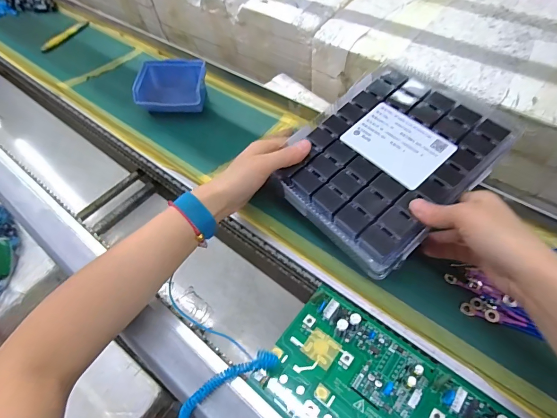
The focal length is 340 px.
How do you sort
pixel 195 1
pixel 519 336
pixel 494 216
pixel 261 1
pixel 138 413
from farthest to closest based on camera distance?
pixel 195 1, pixel 261 1, pixel 138 413, pixel 519 336, pixel 494 216

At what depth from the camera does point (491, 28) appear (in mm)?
498

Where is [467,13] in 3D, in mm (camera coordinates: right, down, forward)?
(294, -303, 522)

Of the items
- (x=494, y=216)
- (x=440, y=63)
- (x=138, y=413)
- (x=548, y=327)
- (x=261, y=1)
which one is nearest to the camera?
(x=548, y=327)

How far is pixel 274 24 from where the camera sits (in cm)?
59.5

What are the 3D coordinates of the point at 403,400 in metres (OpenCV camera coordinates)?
(0.110, 0.169, 0.296)

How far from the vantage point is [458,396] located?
29.2cm

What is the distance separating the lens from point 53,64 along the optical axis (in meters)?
0.728

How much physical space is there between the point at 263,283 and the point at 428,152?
0.271 m

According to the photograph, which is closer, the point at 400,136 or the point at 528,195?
the point at 400,136

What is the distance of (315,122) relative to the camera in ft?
1.304

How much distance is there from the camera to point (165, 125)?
0.549 metres

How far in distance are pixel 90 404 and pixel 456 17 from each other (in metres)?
0.828

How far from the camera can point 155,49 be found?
0.688 metres

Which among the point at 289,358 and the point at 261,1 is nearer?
the point at 289,358

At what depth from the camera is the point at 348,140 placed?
373 mm

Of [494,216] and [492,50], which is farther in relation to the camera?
[492,50]

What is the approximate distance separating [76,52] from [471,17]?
0.788 meters

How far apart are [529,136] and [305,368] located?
0.388 m

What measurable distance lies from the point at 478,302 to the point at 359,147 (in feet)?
0.646

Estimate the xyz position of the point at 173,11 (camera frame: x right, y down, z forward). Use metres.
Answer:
(-0.242, -0.455, 0.777)

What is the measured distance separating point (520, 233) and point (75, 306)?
0.345 metres

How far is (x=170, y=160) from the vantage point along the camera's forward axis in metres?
0.464
